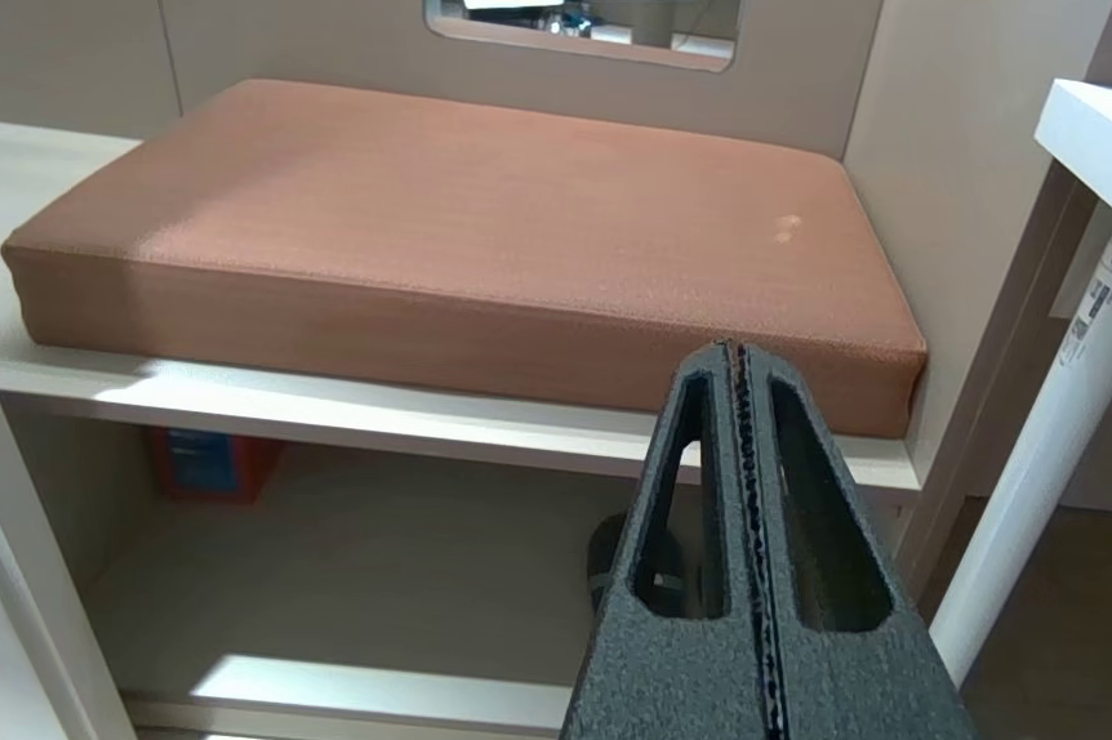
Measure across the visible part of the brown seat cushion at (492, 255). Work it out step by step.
Real size ~ 65.5 cm
Edge pixels: (59, 196), (913, 313)
Size in pixels = sqrt((913 - 59)**2 + (313 - 196)**2) = 862 px
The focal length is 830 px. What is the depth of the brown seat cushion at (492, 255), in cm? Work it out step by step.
Depth = focal length * real size / size in pixels = 830 * 65.5 / 862 = 63.1 cm
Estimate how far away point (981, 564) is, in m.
0.566
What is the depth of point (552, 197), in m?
0.731
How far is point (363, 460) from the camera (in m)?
1.031
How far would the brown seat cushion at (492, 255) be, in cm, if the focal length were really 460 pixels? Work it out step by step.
Depth = focal length * real size / size in pixels = 460 * 65.5 / 862 = 35.0 cm
